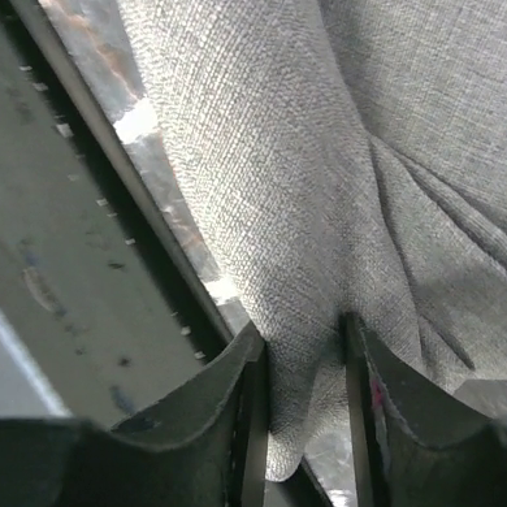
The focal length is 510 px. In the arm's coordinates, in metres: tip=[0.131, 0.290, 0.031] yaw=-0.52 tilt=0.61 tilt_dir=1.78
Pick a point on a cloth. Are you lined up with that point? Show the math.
Cloth: at (464, 144)
Going straight down, the gripper lands at: (309, 327)
Gap right in the picture ≈ 0.035 m
Gap up in the picture ≈ 0.052 m
Picture right, in the arm's axes = (cos(yaw), sin(yaw)) = (cos(-0.52), sin(-0.52)) = (0.868, -0.497)
Picture up, in the arm's axes = (-sin(yaw), cos(yaw)) = (0.497, 0.868)
Move = gap right · picture right + gap up · picture up = 0.035 · (0.868, -0.497) + 0.052 · (0.497, 0.868) = (0.056, 0.028) m
Goal = tip + move = (0.131, 0.290) + (0.056, 0.028) = (0.187, 0.318) m
Distance to move = √(0.056² + 0.028²) = 0.063 m
Lined up (within 0.02 m)? 0.063 ≥ 0.02, so no
